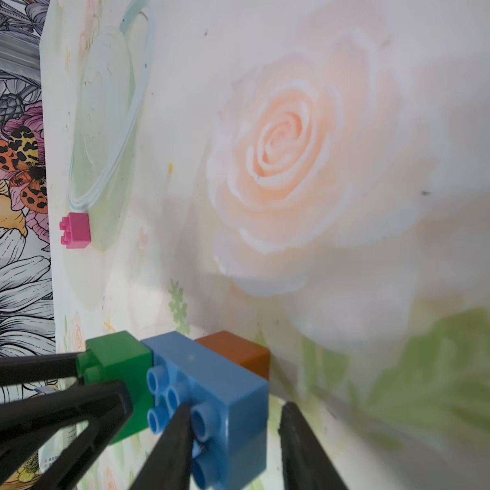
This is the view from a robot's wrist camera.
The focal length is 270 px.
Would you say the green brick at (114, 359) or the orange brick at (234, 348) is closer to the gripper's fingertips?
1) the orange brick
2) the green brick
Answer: 1
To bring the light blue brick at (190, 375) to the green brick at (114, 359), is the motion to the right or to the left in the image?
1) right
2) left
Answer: 2
